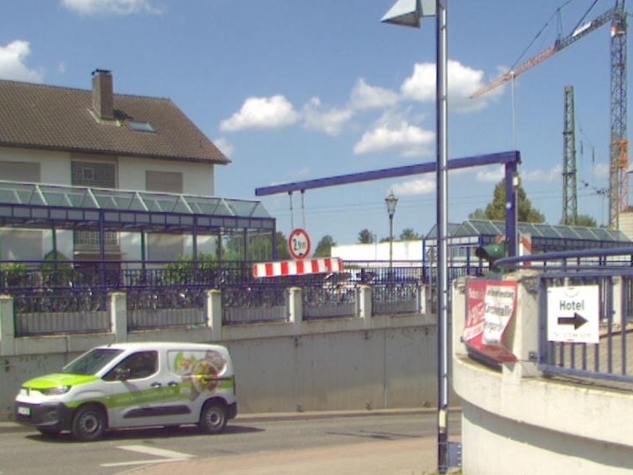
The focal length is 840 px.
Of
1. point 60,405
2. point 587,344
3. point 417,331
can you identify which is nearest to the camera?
point 587,344

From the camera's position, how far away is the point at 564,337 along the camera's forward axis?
6422 mm

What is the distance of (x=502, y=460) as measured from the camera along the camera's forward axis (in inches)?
284

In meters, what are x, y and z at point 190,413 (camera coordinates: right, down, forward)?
(-2.52, 3.36, 16.42)

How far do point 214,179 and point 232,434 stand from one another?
24.9 meters

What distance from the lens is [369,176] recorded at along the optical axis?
1483 centimetres

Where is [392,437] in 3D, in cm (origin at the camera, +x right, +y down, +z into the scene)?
(161, 405, 1729)

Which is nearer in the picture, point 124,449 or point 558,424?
point 558,424

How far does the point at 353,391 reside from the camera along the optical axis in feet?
75.9

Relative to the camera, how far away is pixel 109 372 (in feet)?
50.7

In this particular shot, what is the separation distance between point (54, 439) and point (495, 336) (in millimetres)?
10684

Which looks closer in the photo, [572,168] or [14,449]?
[14,449]

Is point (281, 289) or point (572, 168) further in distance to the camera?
point (572, 168)

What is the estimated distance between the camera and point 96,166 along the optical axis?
125ft

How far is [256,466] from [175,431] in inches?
258

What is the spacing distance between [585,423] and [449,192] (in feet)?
13.2

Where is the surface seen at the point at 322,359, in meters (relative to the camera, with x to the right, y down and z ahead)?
(0.18, 3.18, 22.46)

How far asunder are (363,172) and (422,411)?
1129 centimetres

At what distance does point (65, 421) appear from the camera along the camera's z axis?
14827mm

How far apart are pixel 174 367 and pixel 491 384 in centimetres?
1023

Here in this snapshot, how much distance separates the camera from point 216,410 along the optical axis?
1695cm

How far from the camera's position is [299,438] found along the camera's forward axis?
16442mm

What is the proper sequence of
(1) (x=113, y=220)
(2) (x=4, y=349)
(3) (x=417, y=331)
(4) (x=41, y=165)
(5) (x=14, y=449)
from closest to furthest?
(5) (x=14, y=449)
(2) (x=4, y=349)
(1) (x=113, y=220)
(3) (x=417, y=331)
(4) (x=41, y=165)
